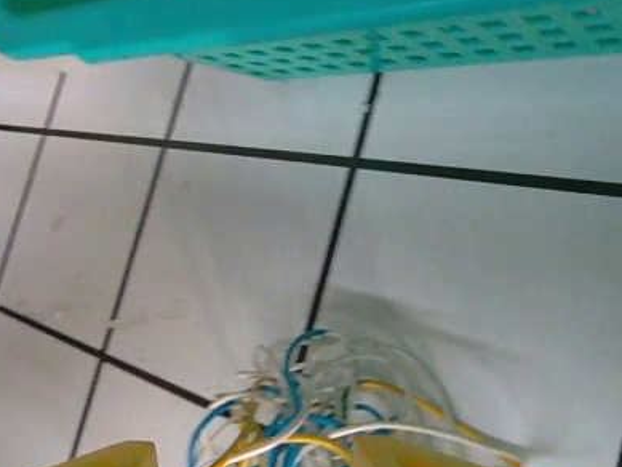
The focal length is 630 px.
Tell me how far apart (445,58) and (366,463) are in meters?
0.150

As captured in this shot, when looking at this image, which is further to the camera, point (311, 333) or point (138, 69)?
point (138, 69)

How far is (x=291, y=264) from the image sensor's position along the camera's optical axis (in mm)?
233

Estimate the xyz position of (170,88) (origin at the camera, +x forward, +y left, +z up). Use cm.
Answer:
(29.2, 6.6, 6.8)

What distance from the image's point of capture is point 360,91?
0.236 metres

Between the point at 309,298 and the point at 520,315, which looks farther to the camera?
the point at 309,298

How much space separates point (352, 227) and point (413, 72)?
5.8 cm

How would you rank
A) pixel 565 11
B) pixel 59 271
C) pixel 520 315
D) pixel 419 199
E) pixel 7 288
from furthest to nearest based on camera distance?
pixel 7 288 > pixel 59 271 > pixel 419 199 > pixel 520 315 > pixel 565 11

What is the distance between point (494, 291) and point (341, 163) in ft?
0.236

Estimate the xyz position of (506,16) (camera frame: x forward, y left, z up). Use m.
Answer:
(0.156, -0.046, 0.052)

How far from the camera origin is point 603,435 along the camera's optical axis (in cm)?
17.1

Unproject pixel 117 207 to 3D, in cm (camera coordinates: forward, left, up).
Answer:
(29.2, 9.2, 1.3)

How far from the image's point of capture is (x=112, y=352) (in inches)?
10.64

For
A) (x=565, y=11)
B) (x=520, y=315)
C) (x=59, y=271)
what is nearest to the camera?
(x=565, y=11)

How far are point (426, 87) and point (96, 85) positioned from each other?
0.605 ft

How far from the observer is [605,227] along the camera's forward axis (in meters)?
0.183

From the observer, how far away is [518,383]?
0.604 feet

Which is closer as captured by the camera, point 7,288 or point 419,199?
point 419,199

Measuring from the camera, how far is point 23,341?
12.03 inches

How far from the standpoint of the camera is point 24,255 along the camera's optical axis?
12.68 inches

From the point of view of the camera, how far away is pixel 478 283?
7.75 inches

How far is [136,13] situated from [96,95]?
0.192 m

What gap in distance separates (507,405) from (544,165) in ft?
0.232
